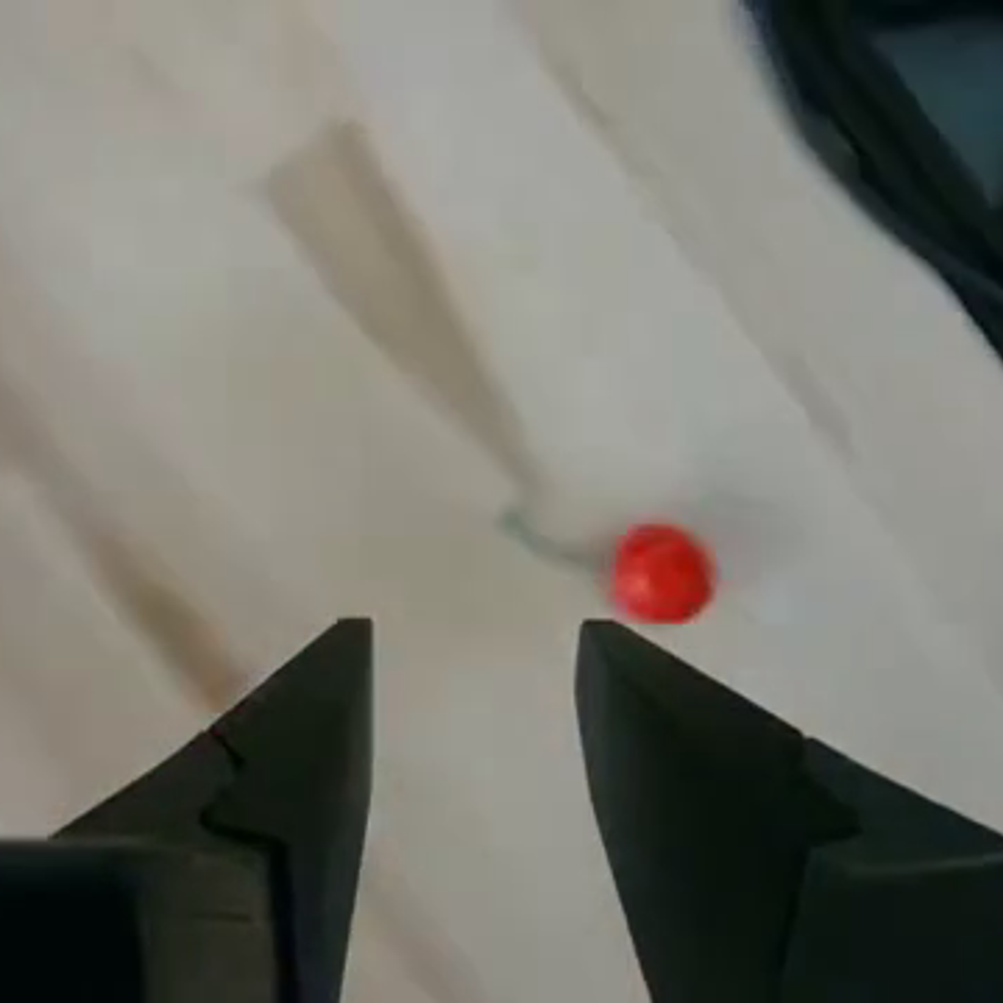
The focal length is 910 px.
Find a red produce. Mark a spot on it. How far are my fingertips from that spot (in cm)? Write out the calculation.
Where the fingertips would meet: pixel (495, 668), depth ~ 11.0 cm
Red produce: pixel (661, 569), depth ~ 22.5 cm
Forward = object depth - fingertip depth = 22.5 - 11.0 = 11.5 cm
Right of the fingertips ~ 5.2 cm
Down from the fingertips ~ -0.4 cm
Total distance = sqrt(forward**2 + right**2 + down**2) = sqrt(11.5**2 + 5.2**2 + (-0.4)**2) = 12.6 cm
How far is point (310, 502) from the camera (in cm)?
23.6
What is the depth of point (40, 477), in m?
0.23
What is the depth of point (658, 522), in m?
0.24
